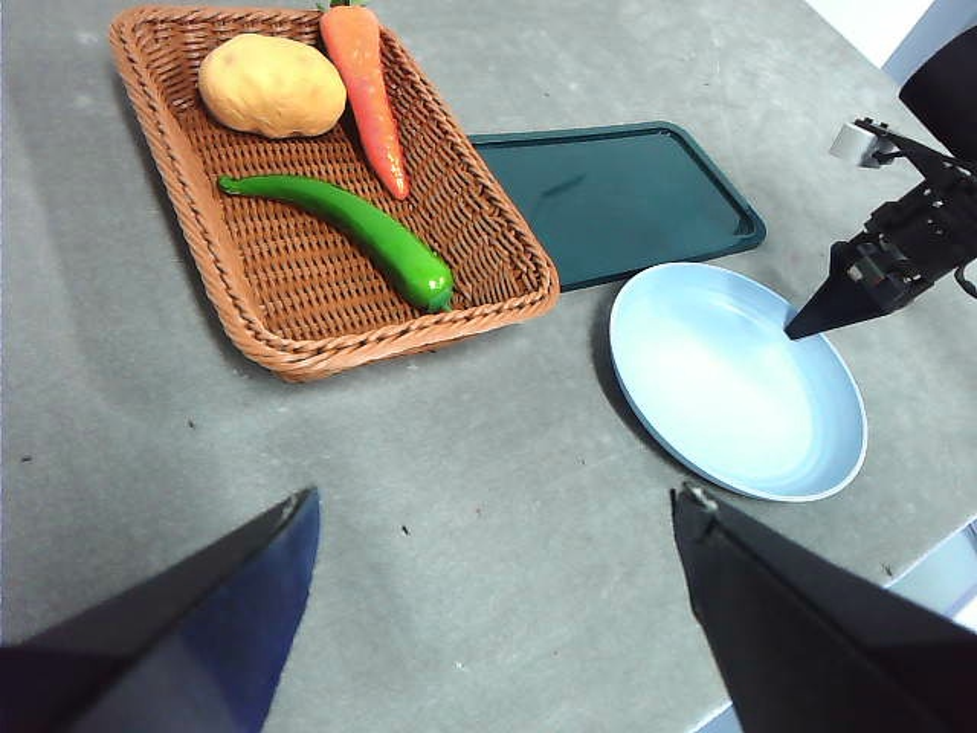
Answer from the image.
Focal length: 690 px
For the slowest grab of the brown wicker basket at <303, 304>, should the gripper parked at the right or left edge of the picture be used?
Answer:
right
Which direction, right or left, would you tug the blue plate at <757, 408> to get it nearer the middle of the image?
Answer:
left
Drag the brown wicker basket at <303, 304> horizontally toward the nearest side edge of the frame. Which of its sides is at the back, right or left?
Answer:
right
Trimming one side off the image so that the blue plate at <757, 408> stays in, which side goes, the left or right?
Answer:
left
